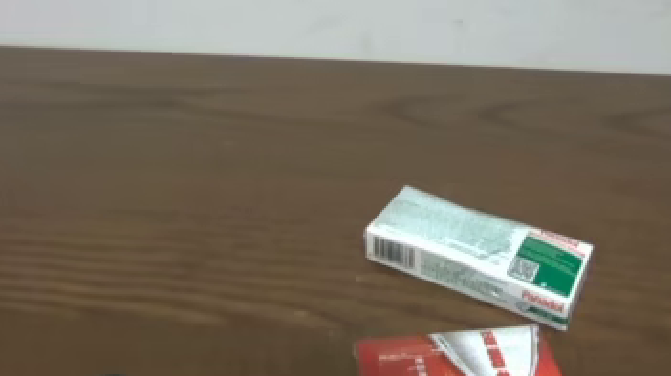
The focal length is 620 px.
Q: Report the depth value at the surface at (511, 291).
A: ~31.5 centimetres.
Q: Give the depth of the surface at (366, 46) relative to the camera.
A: ~60.0 centimetres.
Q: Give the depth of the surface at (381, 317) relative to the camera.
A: ~33.1 centimetres.
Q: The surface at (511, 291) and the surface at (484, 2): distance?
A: ~33.1 centimetres.
